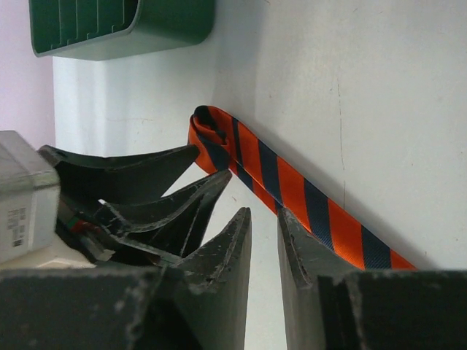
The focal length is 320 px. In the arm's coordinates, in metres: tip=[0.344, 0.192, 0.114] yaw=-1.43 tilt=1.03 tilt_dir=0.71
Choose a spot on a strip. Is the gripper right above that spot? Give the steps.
Strip: pixel (295, 194)
Where the gripper would land: (362, 190)
Offset right in the picture ≈ -0.049 m
Offset up in the picture ≈ -0.006 m
Picture right, in the arm's axes = (cos(yaw), sin(yaw)) = (cos(-1.43), sin(-1.43)) = (0.140, -0.990)
Picture up, in the arm's axes = (-sin(yaw), cos(yaw)) = (0.990, 0.140)
Move = offset right × picture right + offset up × picture up = -0.049 × (0.140, -0.990) + (-0.006) × (0.990, 0.140) = (-0.013, 0.048) m
Goal = tip + move = (0.344, 0.192) + (-0.013, 0.048) = (0.331, 0.240) m
Length of the move = √((-0.013)² + 0.048²) = 0.050 m
Lined up (within 0.02 m)? 0.050 ≥ 0.02, so no
